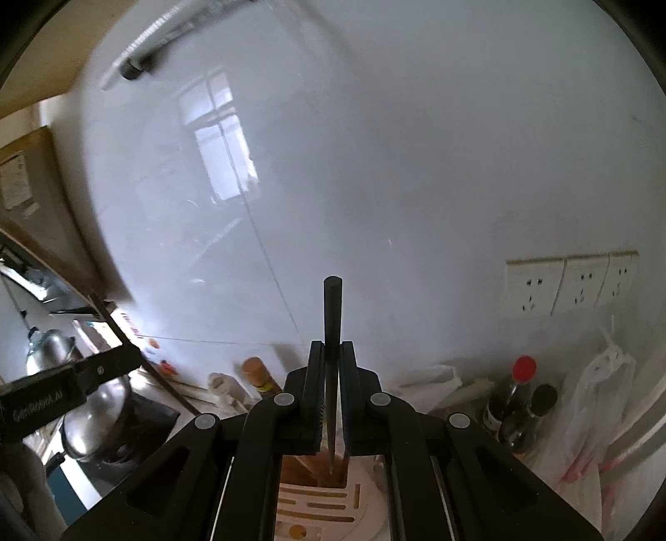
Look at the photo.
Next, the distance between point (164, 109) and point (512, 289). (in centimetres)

44.5 cm

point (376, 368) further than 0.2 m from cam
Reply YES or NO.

YES

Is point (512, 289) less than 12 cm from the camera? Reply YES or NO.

NO

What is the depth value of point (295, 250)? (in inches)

10.7 in

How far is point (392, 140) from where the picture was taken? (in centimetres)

18.8 cm

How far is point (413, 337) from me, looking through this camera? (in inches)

12.3 in

